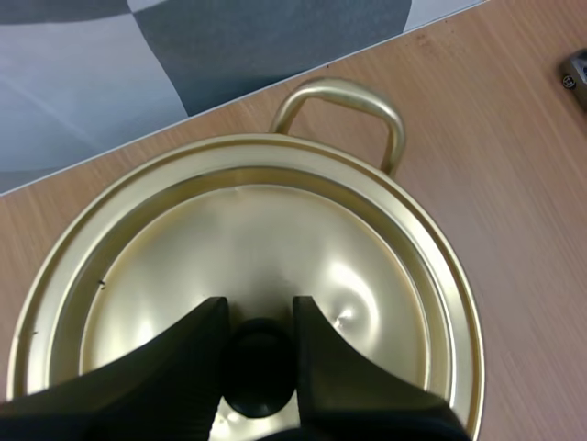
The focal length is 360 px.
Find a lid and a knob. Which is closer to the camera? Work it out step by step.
Lid: at (276, 239), depth ≈ 14.6 cm
Knob: at (259, 368), depth ≈ 11.2 cm
Comparison: 11.2 < 14.6
Closer to the camera: knob
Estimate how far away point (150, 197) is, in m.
0.137
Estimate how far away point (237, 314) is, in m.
0.139
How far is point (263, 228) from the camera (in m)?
0.146
